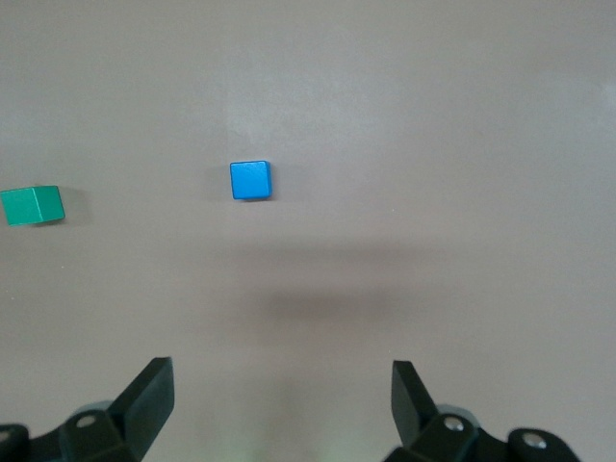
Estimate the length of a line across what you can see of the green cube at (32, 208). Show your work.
Physical size ≈ 5.0 cm
Edge pixels: (30, 187), (34, 223)
Size in pixels = √((34 - 30)² + (223 - 187)²) = 36 px
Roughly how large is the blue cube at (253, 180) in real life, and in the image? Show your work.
Physical size ≈ 5.6 cm
Edge pixels: (230, 182), (271, 179)
Size in pixels = √((271 - 230)² + (182 - 179)²) = 41 px
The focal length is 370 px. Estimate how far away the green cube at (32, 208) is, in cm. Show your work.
Depth = focal length × physical size / size in pixels = 370 × 5.0 / 36 = 51.4 cm
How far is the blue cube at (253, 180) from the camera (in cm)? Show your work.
Depth = focal length × physical size / size in pixels = 370 × 5.6 / 41 = 50.5 cm
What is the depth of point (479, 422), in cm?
62.0
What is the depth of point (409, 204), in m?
0.559
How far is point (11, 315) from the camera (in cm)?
59.0
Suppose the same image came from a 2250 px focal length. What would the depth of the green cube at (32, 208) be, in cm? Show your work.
Depth = focal length × physical size / size in pixels = 2250 × 5.0 / 36 = 312.5 cm
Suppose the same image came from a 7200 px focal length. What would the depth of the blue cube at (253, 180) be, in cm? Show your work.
Depth = focal length × physical size / size in pixels = 7200 × 5.6 / 41 = 983.4 cm
